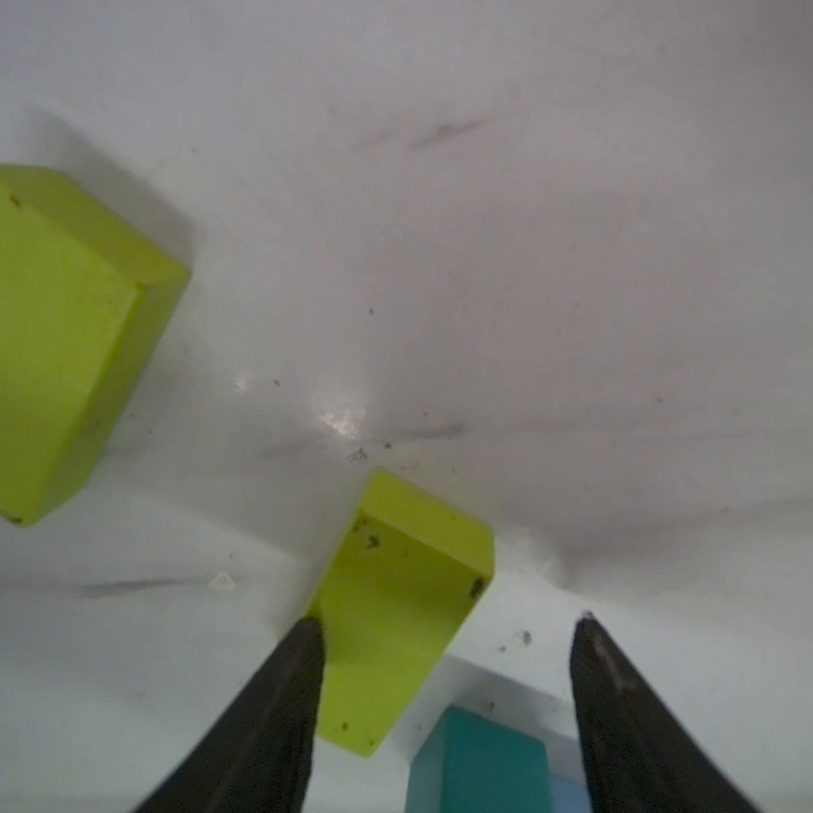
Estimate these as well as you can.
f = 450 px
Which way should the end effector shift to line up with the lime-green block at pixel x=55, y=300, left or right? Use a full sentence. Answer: For alignment with the lime-green block at pixel x=55, y=300, the direction of travel is left.
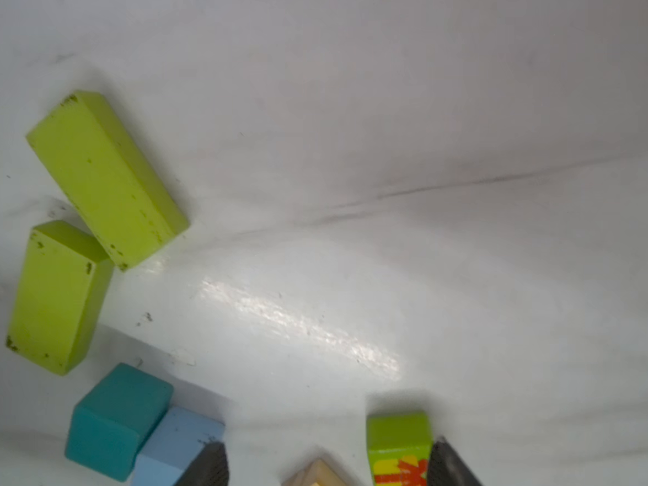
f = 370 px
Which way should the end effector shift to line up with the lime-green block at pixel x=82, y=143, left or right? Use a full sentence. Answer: For alignment with the lime-green block at pixel x=82, y=143, the direction of travel is left.
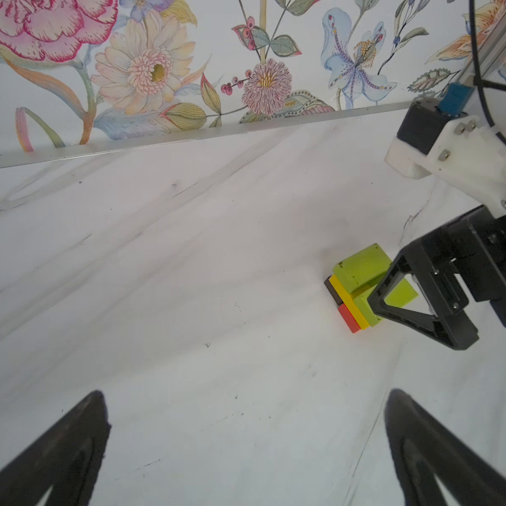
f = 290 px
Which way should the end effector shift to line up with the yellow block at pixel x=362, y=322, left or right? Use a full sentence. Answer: For alignment with the yellow block at pixel x=362, y=322, the direction of travel is right.
